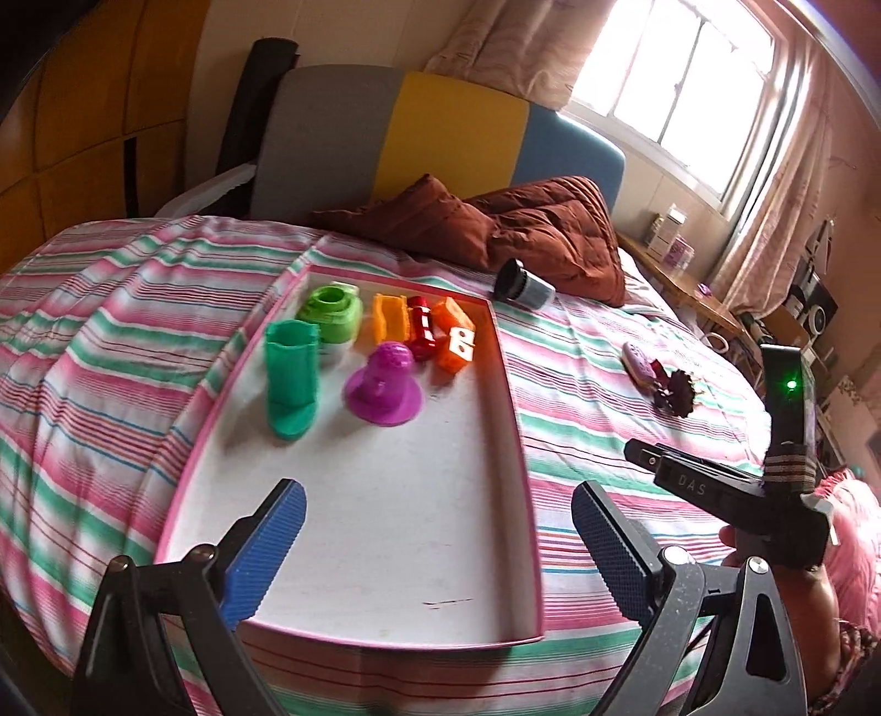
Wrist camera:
Q1. Do you think the purple oval toy located at (384, 394) is narrow enough for the gripper fingers if they open to 100 mm? (yes/no)
A1. yes

Q2. To get to the purple oval toy located at (384, 394), what vertical direction in the photo does the pink-rimmed white tray located at (417, 548) need to move in?
A2. up

